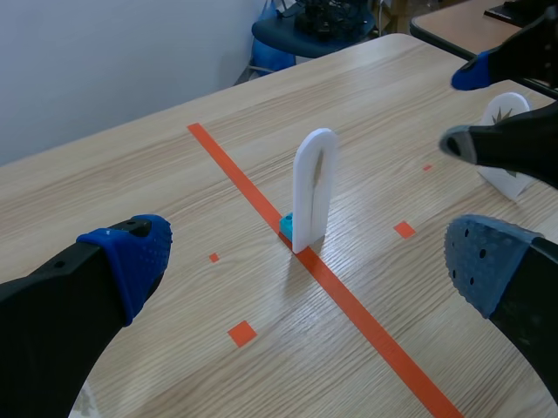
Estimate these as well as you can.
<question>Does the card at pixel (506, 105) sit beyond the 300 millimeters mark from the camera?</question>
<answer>Yes</answer>
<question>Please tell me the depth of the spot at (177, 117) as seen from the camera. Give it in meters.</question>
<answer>About 0.537 meters</answer>
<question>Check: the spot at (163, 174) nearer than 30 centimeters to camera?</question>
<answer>No</answer>
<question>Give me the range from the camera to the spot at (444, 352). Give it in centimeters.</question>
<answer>About 30.7 centimeters</answer>
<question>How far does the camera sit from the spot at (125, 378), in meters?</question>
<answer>About 0.292 meters</answer>
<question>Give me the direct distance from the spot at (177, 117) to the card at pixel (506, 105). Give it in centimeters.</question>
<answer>About 46.1 centimeters</answer>
